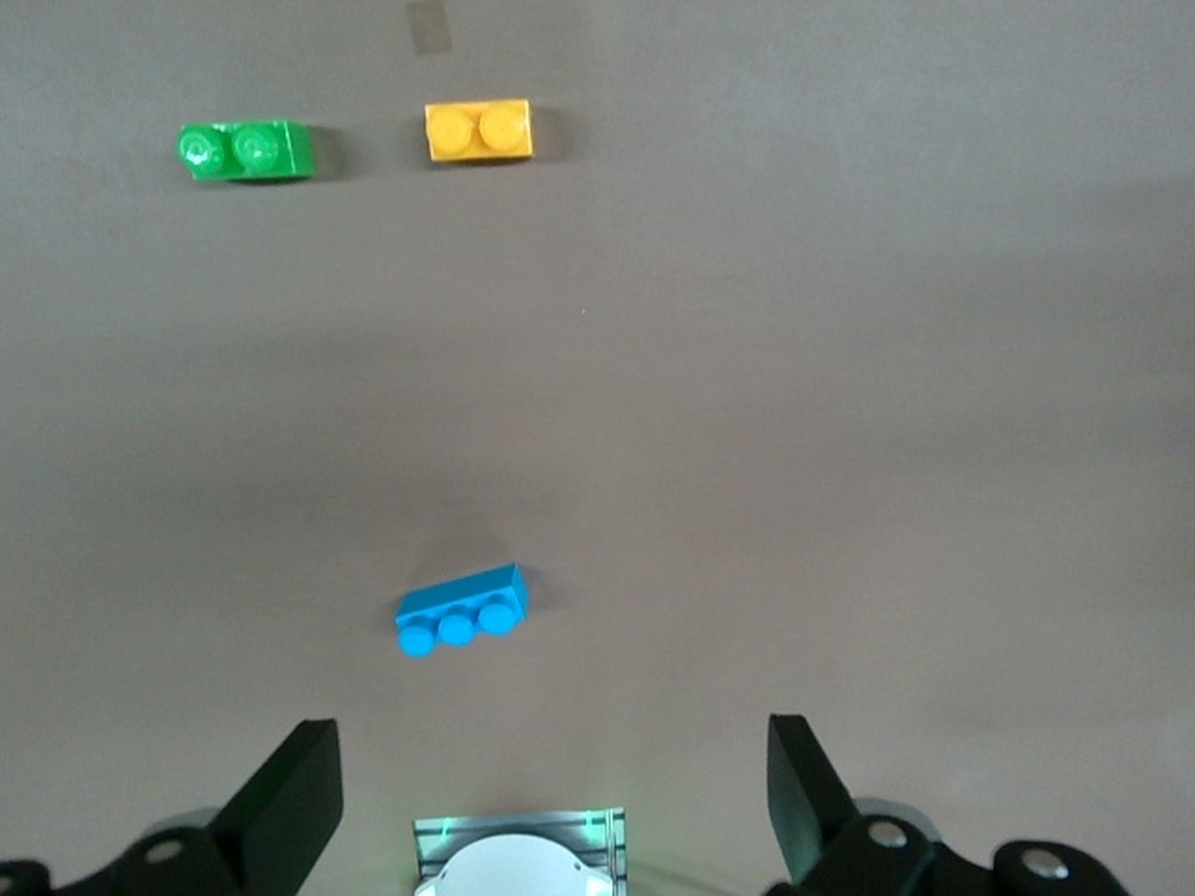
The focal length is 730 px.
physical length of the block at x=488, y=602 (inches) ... 4.0
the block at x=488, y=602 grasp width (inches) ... 2.0
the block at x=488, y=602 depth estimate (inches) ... 21.8
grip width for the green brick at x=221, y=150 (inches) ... 1.3
